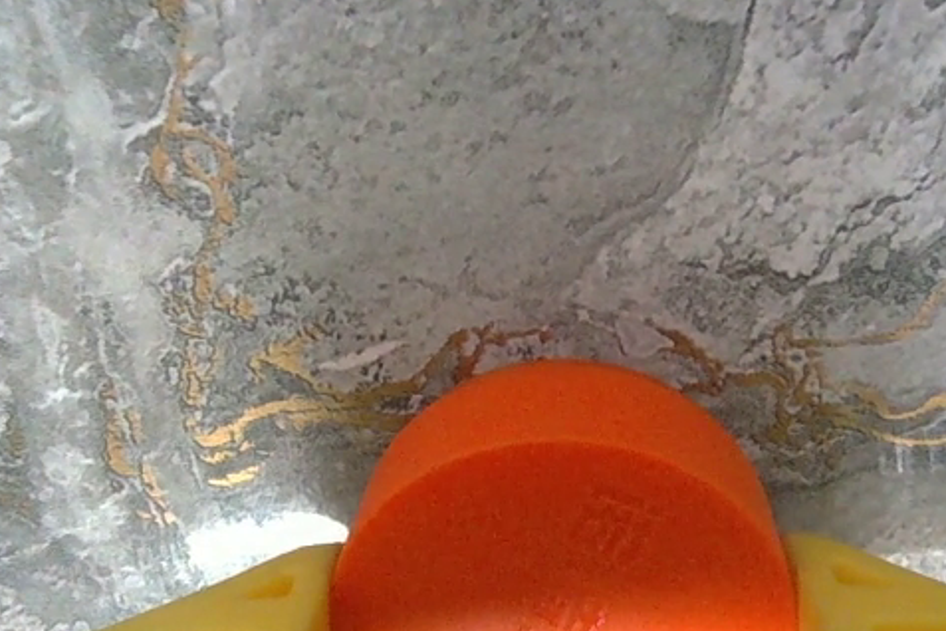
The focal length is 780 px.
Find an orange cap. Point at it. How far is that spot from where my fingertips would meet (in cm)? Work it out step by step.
Where the fingertips would meet: pixel (560, 586), depth ≈ 9.3 cm
Orange cap: pixel (564, 594), depth ≈ 8.0 cm
Ahead = object depth − fingertip depth = 8.0 − 9.3 = -1.3 cm
Right of the fingertips ≈ 0.0 cm
Down from the fingertips ≈ -0.4 cm
Total distance = √(ahead² + right² + down²) = √((-1.3)² + 0.0² + (-0.4)²) = 1.4 cm
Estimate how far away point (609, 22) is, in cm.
7.9
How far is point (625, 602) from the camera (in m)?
0.08
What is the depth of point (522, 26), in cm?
7.9
